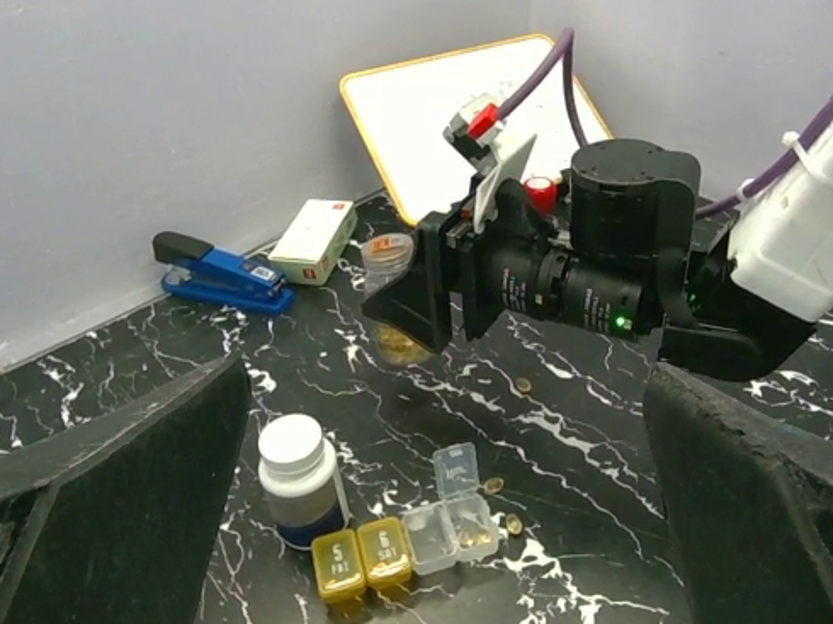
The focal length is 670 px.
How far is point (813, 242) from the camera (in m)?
0.327
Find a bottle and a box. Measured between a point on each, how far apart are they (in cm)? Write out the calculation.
Bottle: pixel (298, 466), depth ~ 40.2 cm
Box: pixel (313, 242), depth ~ 68.8 cm
Gap in the image plane ~ 16.5 cm
Depth gap = 68.8 - 40.2 = 28.6 cm
Straight-line distance = sqrt(gap in the image plane**2 + depth gap**2) = sqrt(16.5**2 + 28.6**2) = 33.0 cm
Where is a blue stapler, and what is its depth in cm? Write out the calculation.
Location: (208, 272)
Edges: (154, 257), (292, 302)
Span in the image = sqrt((292 - 154)**2 + (302 - 257)**2) = 145 px
Physical span ~ 15.0 cm
Depth = focal length * physical span / span in the image = 670 * 15.0 / 145 = 69.3 cm
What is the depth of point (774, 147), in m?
0.747
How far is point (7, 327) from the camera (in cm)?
62.6
